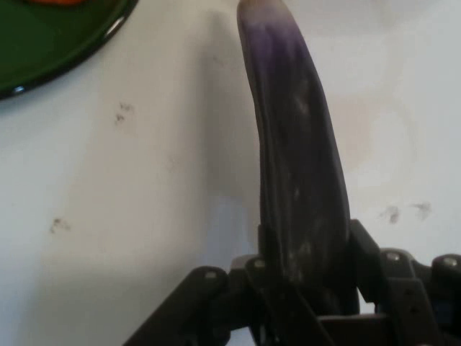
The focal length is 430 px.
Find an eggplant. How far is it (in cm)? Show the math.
Location: (305, 205)
Edge pixels: (260, 159), (338, 152)
Size in the image = sqrt((338 - 260)^2 + (159 - 152)^2) = 78 px
Physical size ≈ 3.1 cm
Depth = focal length * physical size / size in the image = 430 * 3.1 / 78 = 17.1 cm
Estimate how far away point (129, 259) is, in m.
0.251
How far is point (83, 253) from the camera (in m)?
0.248
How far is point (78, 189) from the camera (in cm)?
25.3
